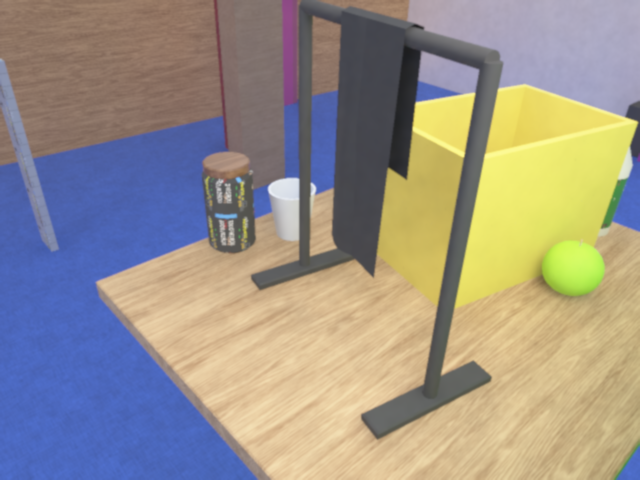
between the jar seen at (229, 202) and point (83, 384) which is further from camera
Use a full sentence.
Answer: Between the jar seen at (229, 202) and point (83, 384), the one lying at greater depth is point (83, 384).
What's the distance to the cup seen at (287, 207) from the camera position? Use a full sentence.
Answer: The depth at the cup seen at (287, 207) is 815mm.
If you measured from the camera, how much farther would point (279, 169) be than point (575, 208)? Use a full sentence.
Answer: Compared with point (575, 208), point (279, 169) is farther from the lens by 2236mm.
